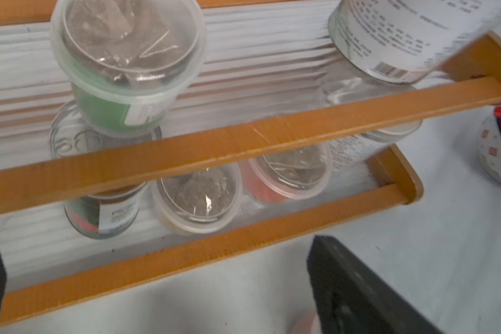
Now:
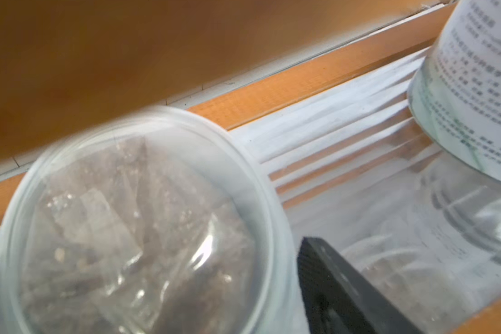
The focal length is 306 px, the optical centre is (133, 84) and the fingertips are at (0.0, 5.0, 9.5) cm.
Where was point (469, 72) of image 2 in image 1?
out of view
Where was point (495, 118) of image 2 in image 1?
[364, 26]
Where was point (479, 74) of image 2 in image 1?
out of view
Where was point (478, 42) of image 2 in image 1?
out of view
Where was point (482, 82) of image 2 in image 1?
[365, 4]
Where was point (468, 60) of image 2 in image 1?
out of view
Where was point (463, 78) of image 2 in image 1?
[357, 1]
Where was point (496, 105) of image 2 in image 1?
[367, 18]
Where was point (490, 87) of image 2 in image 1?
[367, 7]
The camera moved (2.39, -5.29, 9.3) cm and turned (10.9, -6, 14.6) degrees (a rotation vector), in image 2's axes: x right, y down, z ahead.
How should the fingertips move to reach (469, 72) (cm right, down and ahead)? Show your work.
Match in image 1: out of view, so can't triangulate
Estimated depth ≈ 13.6 cm
Right of the camera = (x - centre x) · depth / focal length = (469 - 133) · 13.6 / 306 = 14.9 cm
Down from the camera = (y - centre y) · depth / focal length = (72 - 84) · 13.6 / 306 = -0.5 cm
From the fingertips = (right, down, depth) - fingertips = (14.9, -0.5, 13.6) - (0.0, 5.0, 9.5) = (14.9, -5.5, 4.1) cm
Is that point where the fingertips would close? no
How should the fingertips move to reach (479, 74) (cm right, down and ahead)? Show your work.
Match in image 1: out of view, so can't triangulate
Estimated depth ≈ 13.2 cm
Right of the camera = (x - centre x) · depth / focal length = (479 - 133) · 13.2 / 306 = 14.9 cm
Down from the camera = (y - centre y) · depth / focal length = (74 - 84) · 13.2 / 306 = -0.4 cm
From the fingertips = (right, down, depth) - fingertips = (14.9, -0.4, 13.2) - (0.0, 5.0, 9.5) = (14.9, -5.4, 3.7) cm
Is that point where the fingertips would close? no
